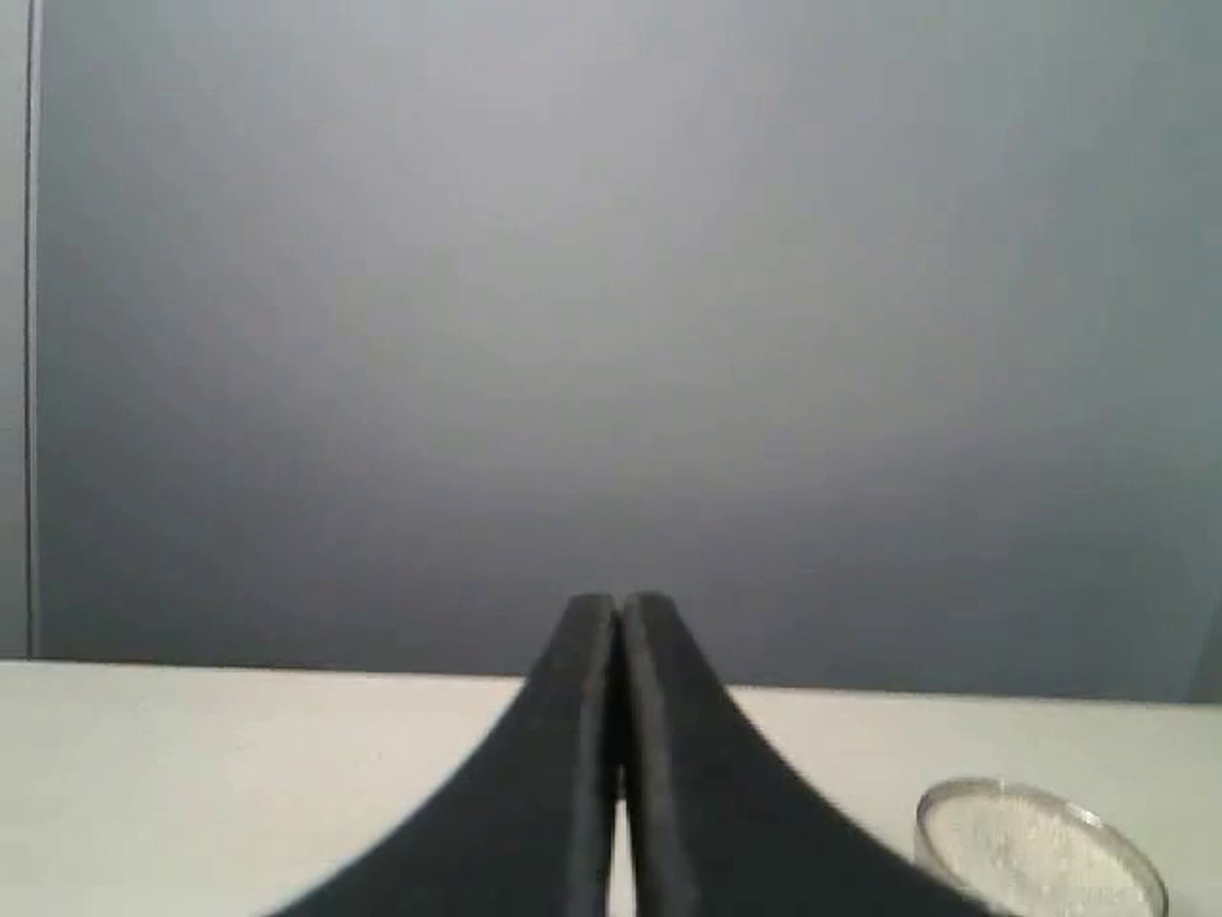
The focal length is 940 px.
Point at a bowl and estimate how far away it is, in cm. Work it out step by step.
Position in the image: (1035, 851)
Opposite edges: (917, 847), (1135, 847)
Apparent span = 1135 - 917 = 218 px
True span ≈ 14.0 cm
Distance from the camera = focal length * true span / apparent span = 940 * 14.0 / 218 = 60.4 cm
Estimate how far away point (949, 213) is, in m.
0.983
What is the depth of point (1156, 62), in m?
0.969
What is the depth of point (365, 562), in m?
0.985
